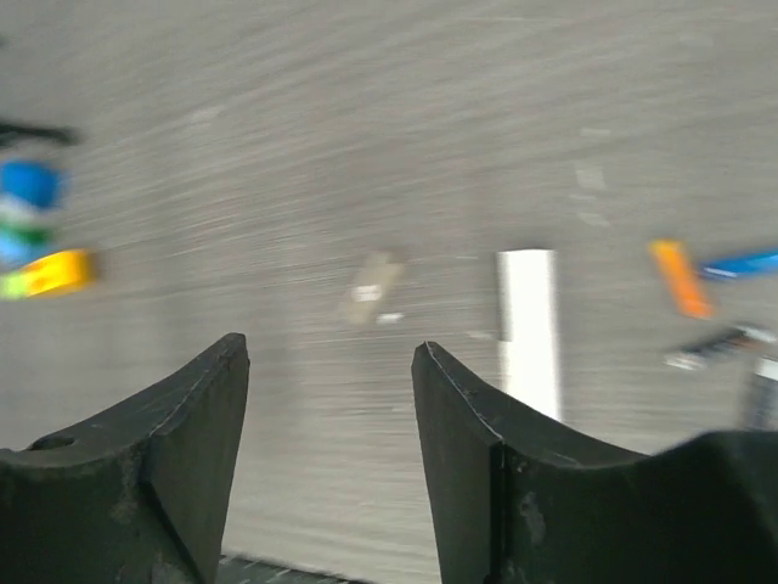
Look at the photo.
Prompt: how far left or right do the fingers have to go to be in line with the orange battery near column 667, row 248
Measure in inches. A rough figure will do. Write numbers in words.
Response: Seven inches right.

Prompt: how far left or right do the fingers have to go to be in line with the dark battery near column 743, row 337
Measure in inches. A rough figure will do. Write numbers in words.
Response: Eight inches right.

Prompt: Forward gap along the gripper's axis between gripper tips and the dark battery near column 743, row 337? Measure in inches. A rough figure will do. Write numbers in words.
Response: Three inches.

